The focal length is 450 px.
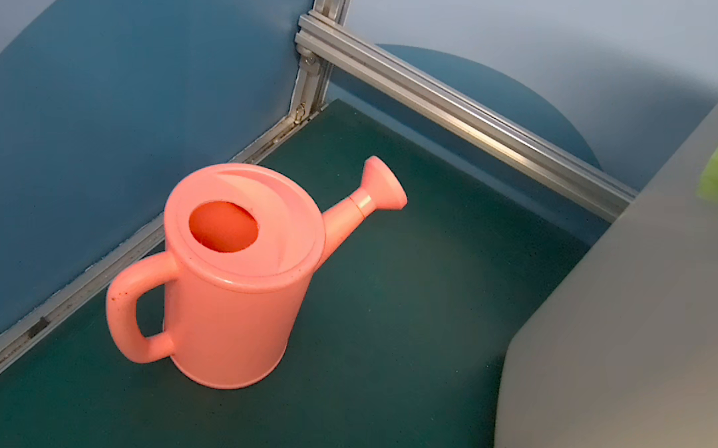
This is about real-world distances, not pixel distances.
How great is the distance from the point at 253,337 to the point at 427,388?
163 millimetres

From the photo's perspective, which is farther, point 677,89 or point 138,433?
point 677,89

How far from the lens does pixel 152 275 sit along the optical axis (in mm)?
227

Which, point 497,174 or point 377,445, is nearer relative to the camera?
point 377,445

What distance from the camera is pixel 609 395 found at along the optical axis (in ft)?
0.774

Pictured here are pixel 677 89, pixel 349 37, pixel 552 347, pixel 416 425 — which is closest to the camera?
pixel 552 347

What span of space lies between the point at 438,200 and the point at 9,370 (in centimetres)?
42.9

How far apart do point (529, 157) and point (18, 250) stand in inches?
18.63

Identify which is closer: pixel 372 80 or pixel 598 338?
pixel 598 338

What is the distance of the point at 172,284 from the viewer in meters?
0.248

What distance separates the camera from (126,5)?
0.283m

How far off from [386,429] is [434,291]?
0.145m

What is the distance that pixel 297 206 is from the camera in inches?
10.80

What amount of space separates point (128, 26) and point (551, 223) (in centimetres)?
49.1

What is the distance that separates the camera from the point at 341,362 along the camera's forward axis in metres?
0.348

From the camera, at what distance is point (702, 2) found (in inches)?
16.55

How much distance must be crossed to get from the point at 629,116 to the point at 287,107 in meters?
0.376

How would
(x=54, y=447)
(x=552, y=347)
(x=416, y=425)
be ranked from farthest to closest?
1. (x=416, y=425)
2. (x=552, y=347)
3. (x=54, y=447)

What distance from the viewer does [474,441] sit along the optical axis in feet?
1.133

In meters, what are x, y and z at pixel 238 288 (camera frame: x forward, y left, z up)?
(0.230, 0.065, -0.033)

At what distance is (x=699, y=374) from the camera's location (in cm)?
19.2

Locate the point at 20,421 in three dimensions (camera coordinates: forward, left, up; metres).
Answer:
(0.244, 0.205, -0.112)

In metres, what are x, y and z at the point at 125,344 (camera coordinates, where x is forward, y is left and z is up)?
(0.249, 0.140, -0.068)
